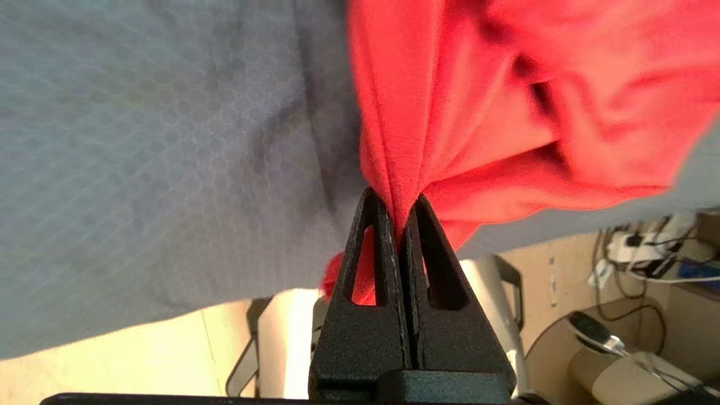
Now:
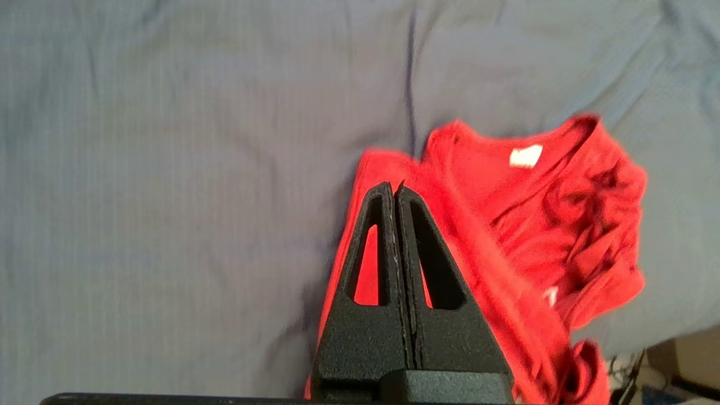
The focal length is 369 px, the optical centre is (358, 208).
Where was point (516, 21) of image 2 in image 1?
out of view
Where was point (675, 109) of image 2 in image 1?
out of view
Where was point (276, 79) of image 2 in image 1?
out of view
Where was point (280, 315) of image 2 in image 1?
[273, 87]
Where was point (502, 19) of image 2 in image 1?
out of view
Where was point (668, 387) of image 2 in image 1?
[711, 261]
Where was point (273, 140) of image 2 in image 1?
out of view
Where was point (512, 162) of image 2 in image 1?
out of view
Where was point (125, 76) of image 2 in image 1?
out of view
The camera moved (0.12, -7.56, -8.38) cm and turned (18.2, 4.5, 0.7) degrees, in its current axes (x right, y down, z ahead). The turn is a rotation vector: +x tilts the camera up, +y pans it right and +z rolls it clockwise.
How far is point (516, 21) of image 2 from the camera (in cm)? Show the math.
In image 1: out of view, so can't triangulate
Depth by eye ≈ 40.8 cm
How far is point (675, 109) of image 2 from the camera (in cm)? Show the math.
In image 1: out of view, so can't triangulate
Depth by eye ≈ 53.2 cm
